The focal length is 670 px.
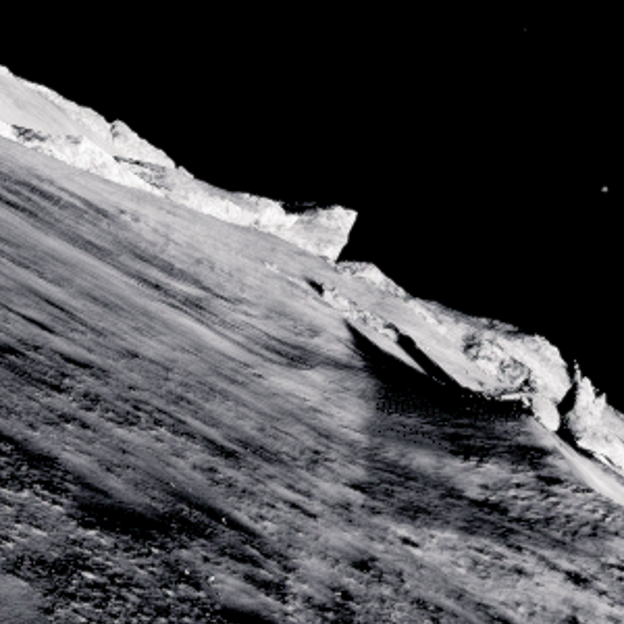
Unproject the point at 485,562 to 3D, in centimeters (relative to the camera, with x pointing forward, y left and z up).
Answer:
(1185, -299, -417)

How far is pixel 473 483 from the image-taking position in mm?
17032

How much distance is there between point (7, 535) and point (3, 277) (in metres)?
7.67

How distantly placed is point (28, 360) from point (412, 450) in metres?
12.3

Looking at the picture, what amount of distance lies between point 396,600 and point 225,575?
3.25 m

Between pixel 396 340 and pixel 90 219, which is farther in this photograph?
pixel 396 340

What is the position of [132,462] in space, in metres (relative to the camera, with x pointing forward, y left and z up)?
(6.25, 1.58, -1.29)

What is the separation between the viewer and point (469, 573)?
11088mm

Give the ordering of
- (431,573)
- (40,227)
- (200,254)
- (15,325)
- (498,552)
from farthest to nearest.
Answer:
(200,254)
(40,227)
(498,552)
(431,573)
(15,325)

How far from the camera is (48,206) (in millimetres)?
22764

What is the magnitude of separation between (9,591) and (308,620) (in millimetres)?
2812

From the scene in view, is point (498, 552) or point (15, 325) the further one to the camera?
point (498, 552)

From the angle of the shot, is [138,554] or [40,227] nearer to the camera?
[138,554]

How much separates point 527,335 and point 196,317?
44037 mm

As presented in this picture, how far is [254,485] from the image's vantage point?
834 centimetres

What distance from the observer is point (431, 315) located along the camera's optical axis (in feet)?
171

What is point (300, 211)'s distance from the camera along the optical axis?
195ft

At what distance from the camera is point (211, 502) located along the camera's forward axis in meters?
6.76

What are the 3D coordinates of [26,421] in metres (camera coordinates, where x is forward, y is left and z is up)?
(5.39, 2.18, -0.80)

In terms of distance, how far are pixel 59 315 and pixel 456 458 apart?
11.6 metres

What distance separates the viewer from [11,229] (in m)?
14.7

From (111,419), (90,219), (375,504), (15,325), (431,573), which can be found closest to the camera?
(111,419)

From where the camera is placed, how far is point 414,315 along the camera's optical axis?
5042 centimetres
